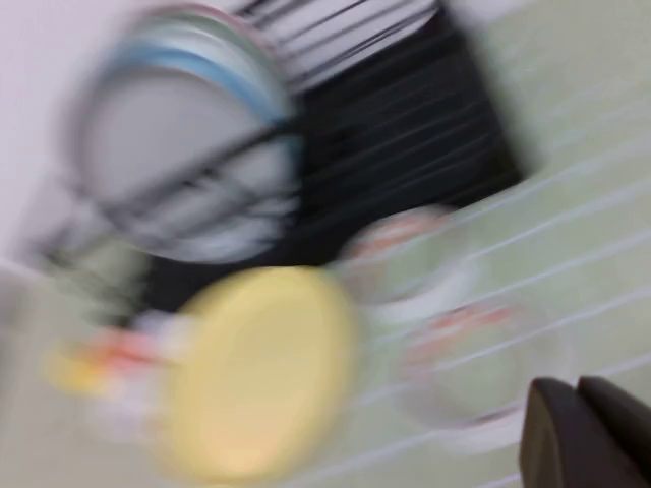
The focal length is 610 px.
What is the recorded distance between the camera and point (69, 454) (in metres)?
0.53

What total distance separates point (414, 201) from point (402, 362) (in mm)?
134

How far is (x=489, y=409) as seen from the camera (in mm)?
336

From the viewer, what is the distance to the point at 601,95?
1.457 ft

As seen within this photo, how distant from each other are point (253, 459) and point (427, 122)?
10.64 inches

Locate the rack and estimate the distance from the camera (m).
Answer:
(407, 133), 0.468 m

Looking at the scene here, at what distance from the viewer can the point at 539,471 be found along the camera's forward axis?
10.6 centimetres

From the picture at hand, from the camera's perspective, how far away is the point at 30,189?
0.79m

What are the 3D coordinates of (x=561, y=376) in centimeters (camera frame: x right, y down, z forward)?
(12.8, 6.6, 32.3)

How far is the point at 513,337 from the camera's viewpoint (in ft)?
1.17

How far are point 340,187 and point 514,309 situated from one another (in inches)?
6.80

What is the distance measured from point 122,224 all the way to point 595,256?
0.36 metres

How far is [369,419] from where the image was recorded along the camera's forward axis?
0.38 m

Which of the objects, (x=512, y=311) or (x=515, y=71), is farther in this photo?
(x=515, y=71)

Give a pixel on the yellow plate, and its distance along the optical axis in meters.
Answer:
(259, 371), 0.445 meters

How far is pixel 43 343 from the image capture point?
2.190 ft

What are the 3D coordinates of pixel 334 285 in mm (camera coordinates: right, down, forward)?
(13, 26, 474)

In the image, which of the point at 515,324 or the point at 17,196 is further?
the point at 17,196

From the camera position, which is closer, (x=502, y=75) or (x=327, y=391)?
(x=327, y=391)
